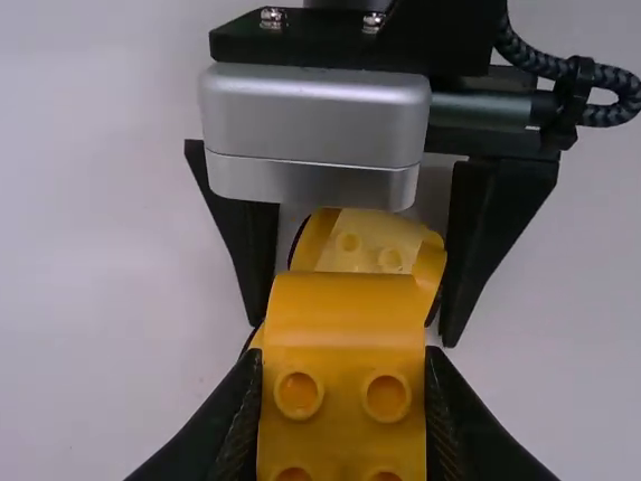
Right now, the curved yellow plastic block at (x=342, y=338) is 1.4 cm from the gripper tips.
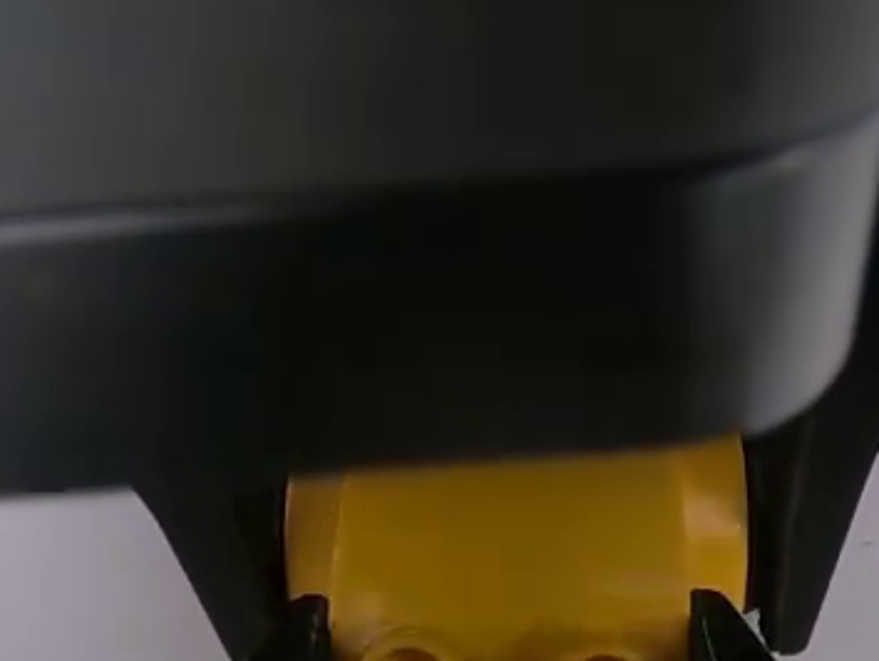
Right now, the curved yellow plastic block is 1.2 cm from the gripper tips.
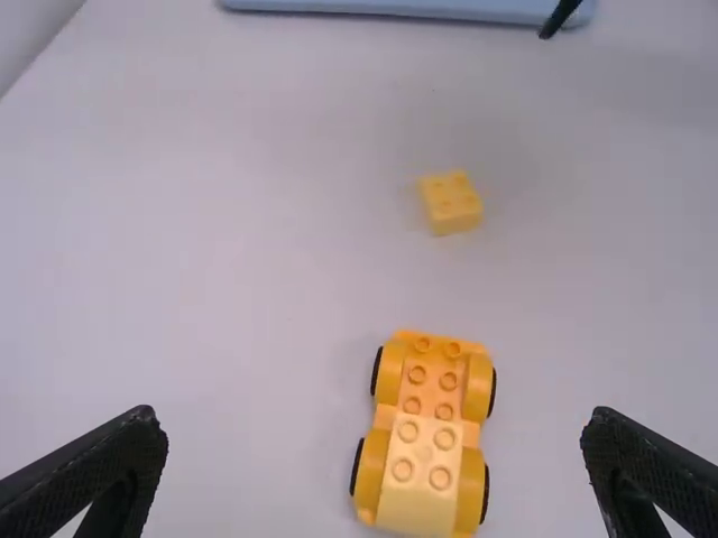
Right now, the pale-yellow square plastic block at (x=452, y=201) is 20.9 cm from the gripper tips.
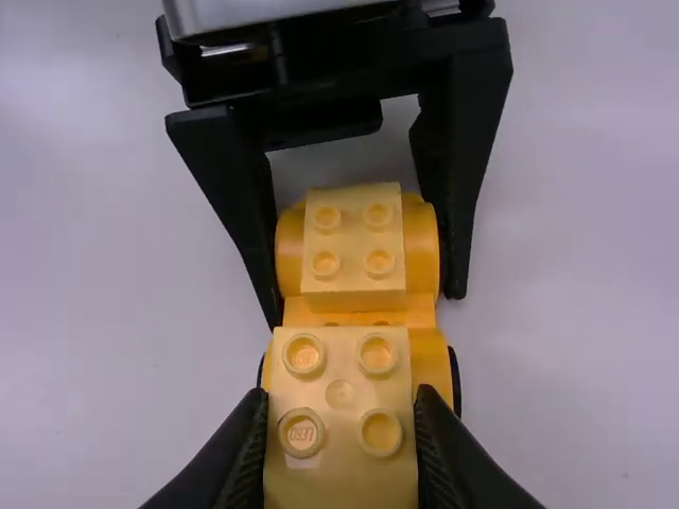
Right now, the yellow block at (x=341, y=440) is 1.2 cm from the gripper tips.
